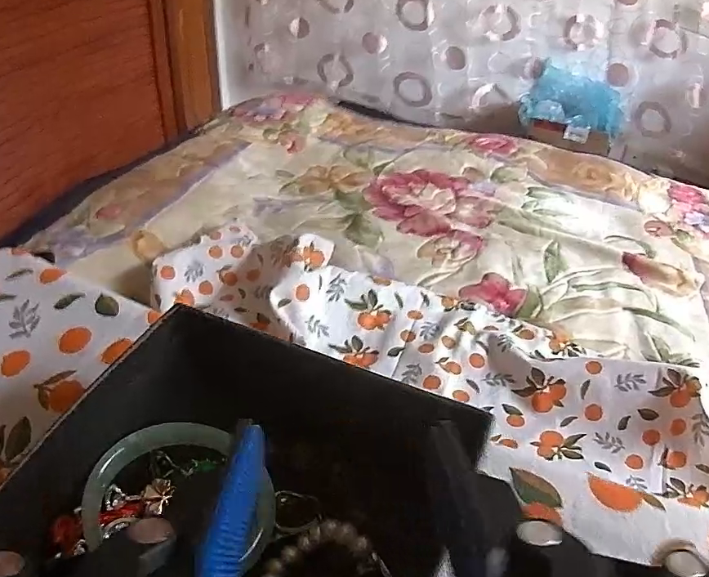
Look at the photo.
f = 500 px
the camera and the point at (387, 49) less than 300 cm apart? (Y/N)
Y

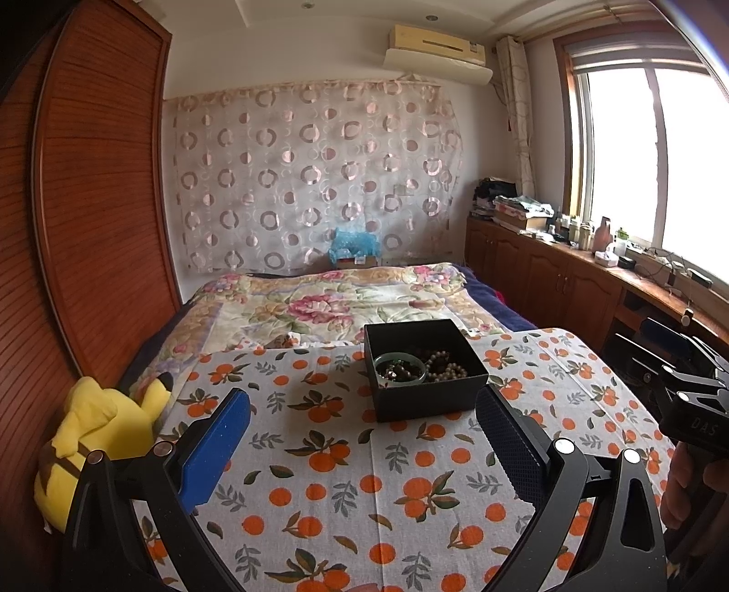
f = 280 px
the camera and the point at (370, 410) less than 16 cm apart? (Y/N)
N

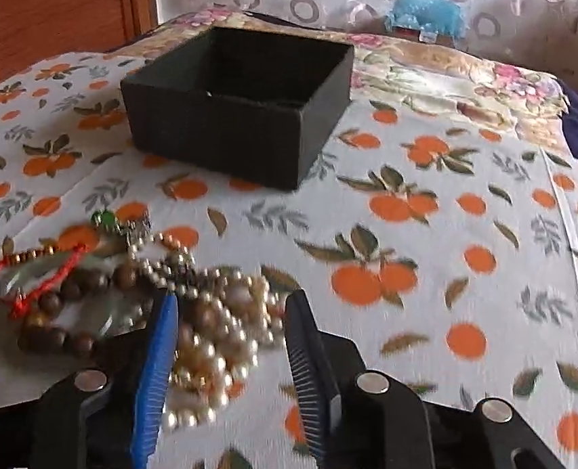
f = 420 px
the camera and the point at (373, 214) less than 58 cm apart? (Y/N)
Y

